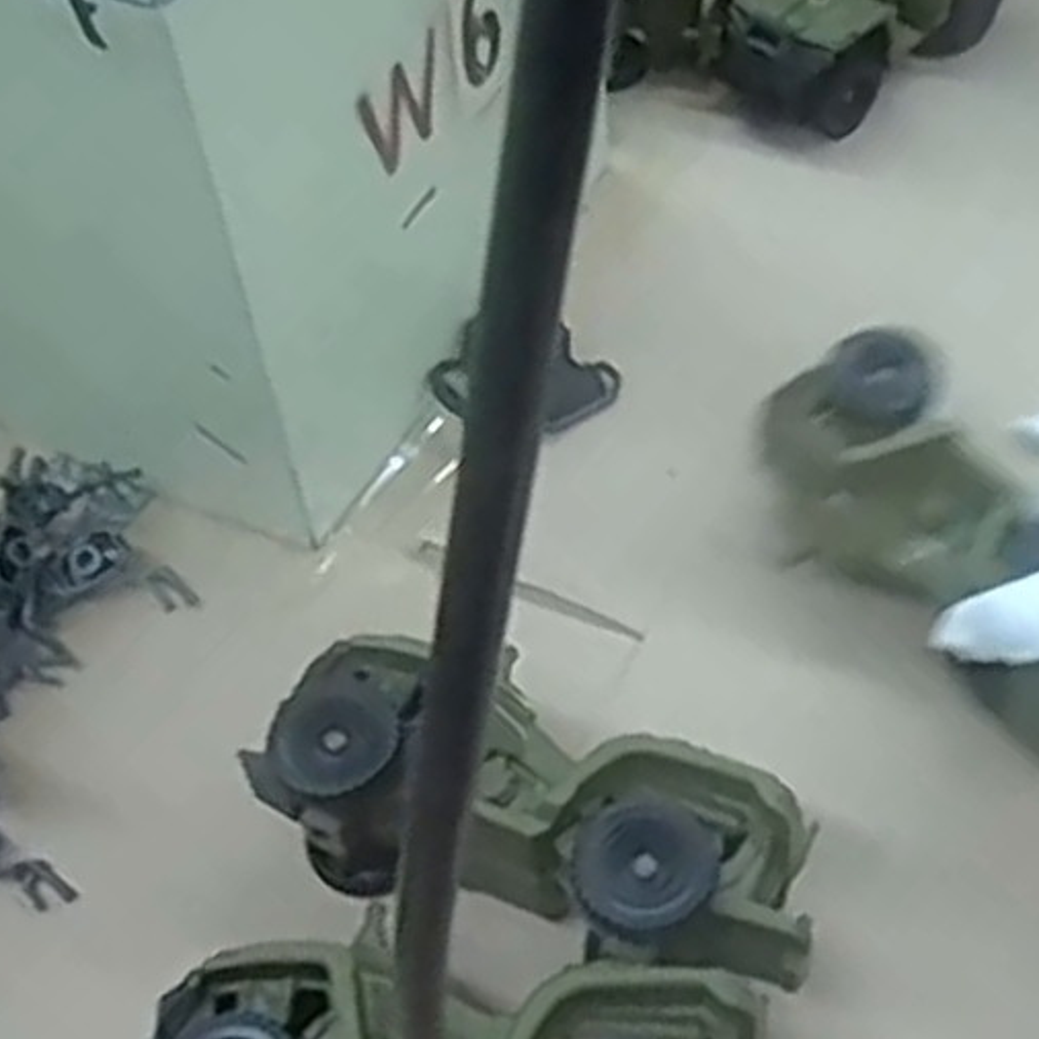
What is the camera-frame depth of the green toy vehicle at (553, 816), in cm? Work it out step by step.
Edge pixels: (242, 772), (806, 919)
Physical size across the line of sight ≈ 19.9 cm
Apparent size = √((806 − 242)² + (919 − 772)²) = 583 px
Focal length ≈ 1530 px
Depth = focal length × physical size ÷ apparent size = 1530 × 19.9 ÷ 583 = 52.2 cm
